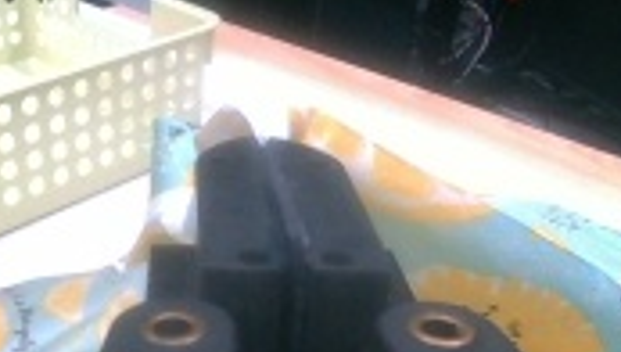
What's the range from the camera to point (568,170)?
[1] 1.69 meters
[2] 0.50 meters
[3] 0.92 meters
[2]

Would you say point (77,267) is behind point (504,80), depth-wise, from the camera's view?
[1] Yes
[2] No
[2]

If I'm looking through this camera, how far away is point (468,325)?
[1] 0.08 meters
[2] 0.03 meters
[3] 0.11 meters
[4] 0.05 meters
[1]

Need the farther of point (439,346) and point (41,202) from the camera.
[1] point (41,202)
[2] point (439,346)
[1]

How far is point (249,8) from me, looking through this camera?
[1] 0.35 meters
[2] 1.62 meters
[3] 0.75 meters
[4] 0.16 meters
[2]

